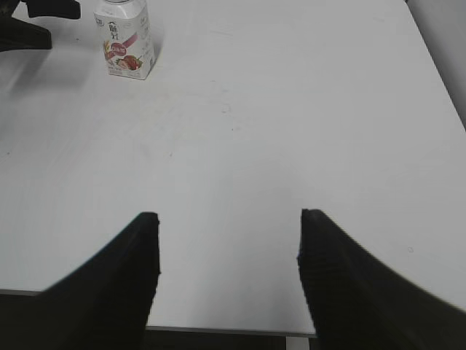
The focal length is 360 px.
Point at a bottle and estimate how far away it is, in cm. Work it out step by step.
Position in the image: (121, 20)
Opposite edges: (103, 42), (150, 34)
Apparent size = sqrt((150 - 103)**2 + (42 - 34)**2) = 48 px
Real size ~ 6.0 cm
Depth = focal length * real size / apparent size = 360 * 6.0 / 48 = 45.0 cm
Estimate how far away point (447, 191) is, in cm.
42.1
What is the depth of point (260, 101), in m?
0.49
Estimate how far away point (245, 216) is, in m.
0.39
